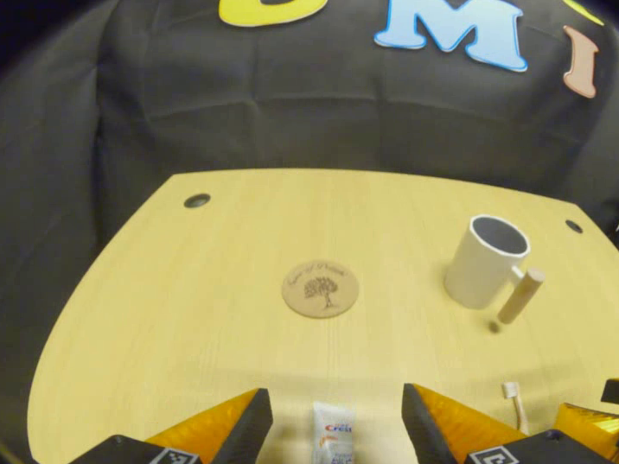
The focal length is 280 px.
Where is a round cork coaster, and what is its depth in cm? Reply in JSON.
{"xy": [321, 287], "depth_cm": 36.6}
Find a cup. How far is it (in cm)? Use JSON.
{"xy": [494, 254], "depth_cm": 27.7}
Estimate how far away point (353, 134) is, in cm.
67.5
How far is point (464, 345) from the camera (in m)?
0.302
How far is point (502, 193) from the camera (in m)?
0.645
